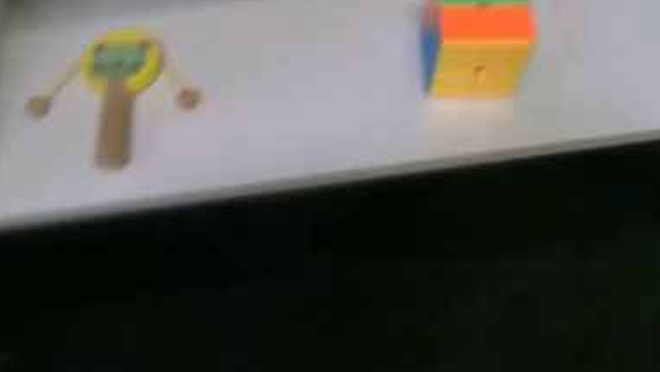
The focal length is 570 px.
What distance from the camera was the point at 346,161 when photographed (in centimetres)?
32.6

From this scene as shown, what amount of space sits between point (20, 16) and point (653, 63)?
1.346ft

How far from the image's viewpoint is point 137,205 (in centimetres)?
31.8

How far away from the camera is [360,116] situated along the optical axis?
0.341 m

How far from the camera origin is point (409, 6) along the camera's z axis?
381mm

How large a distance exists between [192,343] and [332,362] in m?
0.092

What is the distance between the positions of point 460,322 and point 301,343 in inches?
4.11

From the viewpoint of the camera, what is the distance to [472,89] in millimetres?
340

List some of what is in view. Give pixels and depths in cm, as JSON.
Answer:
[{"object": "rattle drum", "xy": [117, 96], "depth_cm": 34.1}, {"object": "cube", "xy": [479, 34], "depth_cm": 30.6}]

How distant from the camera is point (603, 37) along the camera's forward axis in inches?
14.58

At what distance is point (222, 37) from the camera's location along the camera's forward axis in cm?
36.9

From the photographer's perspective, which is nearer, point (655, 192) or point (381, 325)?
point (381, 325)

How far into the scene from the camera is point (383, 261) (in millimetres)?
394

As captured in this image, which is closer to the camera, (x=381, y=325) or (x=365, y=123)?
(x=365, y=123)

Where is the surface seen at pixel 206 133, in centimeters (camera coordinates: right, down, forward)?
(-7.3, -3.1, 33.5)

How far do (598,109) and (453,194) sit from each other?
4.47 inches

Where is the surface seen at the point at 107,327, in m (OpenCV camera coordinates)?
(-0.149, 0.094, 0.372)

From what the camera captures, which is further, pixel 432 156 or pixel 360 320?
pixel 360 320
